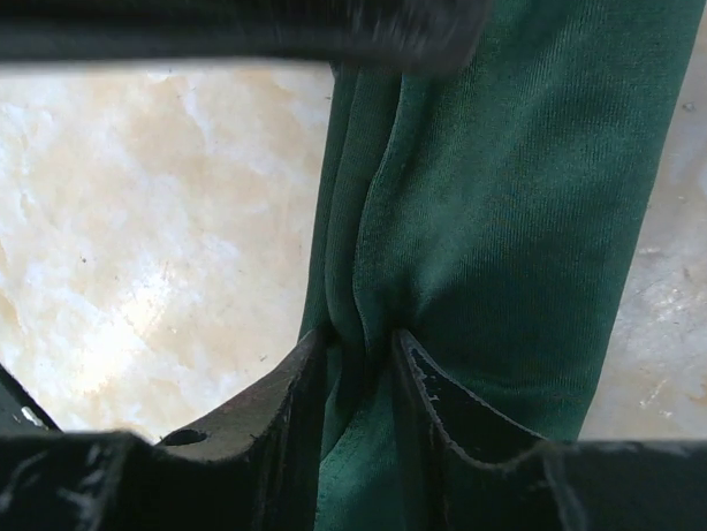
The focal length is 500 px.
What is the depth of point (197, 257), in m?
0.174
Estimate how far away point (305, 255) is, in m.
0.160
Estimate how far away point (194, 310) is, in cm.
18.0
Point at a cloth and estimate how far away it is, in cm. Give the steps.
Position in the image: (488, 171)
Edges: (317, 212), (619, 298)
Span in the image = sqrt((619 - 317)**2 + (298 - 212)**2) = 314 px
Actual span ~ 8.6 cm
Depth = focal length * actual span / span in the image = 500 * 8.6 / 314 = 13.7 cm
